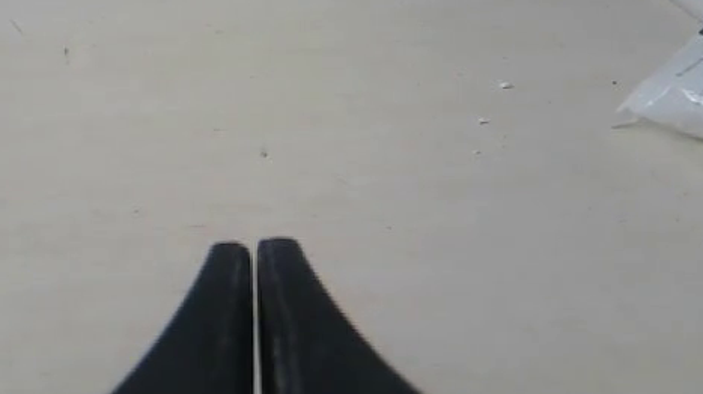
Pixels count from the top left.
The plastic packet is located 0.368 m from the end effector's fingertips.
